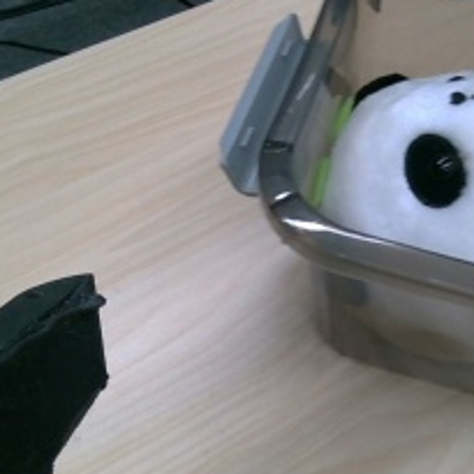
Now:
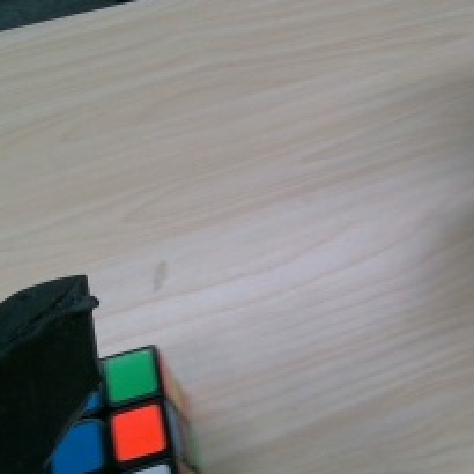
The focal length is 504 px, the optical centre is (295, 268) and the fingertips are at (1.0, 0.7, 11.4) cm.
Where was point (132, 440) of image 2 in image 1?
out of view
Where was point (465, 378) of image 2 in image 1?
[264, 444]
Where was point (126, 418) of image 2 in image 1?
out of view
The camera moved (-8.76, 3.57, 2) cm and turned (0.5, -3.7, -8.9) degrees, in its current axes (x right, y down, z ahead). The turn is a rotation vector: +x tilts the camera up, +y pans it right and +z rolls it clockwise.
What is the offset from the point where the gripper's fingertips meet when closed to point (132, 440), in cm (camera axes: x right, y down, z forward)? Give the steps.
Same point in image 1: out of view, so can't triangulate
Estimated depth ≈ 15.3 cm
Right of the camera = (x − centre x) × depth / focal length = (132 − 295) × 15.3 / 504 = -4.9 cm
Down from the camera = (y − centre y) × depth / focal length = (440 − 268) × 15.3 / 504 = 5.2 cm
Offset = (right, down, depth) − fingertips = (-4.9, 5.2, 15.3) − (1.0, 0.7, 11.4) = (-5.9, 4.5, 3.9) cm
If I closed now, would that point be between the fingertips? no
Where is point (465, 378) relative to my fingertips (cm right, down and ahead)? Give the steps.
Same point in image 1: (264, 444)
Lens distortion: small
Without the rotation = (264, 444) rotated by (-0.5, 3.7, 8.9) degrees = (269, 444)
Disparity in x = 269 − 465 = -196 px
Pixels from centre = 269 − 295 = -26 px
Depth = (focal length × move right − pixels from centre × move ahead) / disparity = (504 × (-8.76) − (-26) × 2) / (-196) = (-4415.04 − (-52)) / (-196) = -4363.04 / (-196) = 22.3 cm
Right of the camera = (x − centre x) × depth / focal length = (465 − 295) × 22.3 / 504 = 7.5 cm
Down from the camera = (y − centre y) × depth / focal length = (378 − 268) × 22.3 / 504 = 4.9 cm
Offset = (right, down, depth) − fingertips = (7.5, 4.9, 22.3) − (1.0, 0.7, 11.4) = (6.5, 4.2, 10.9) cm
If I closed now, would that point be between the fingertips? no
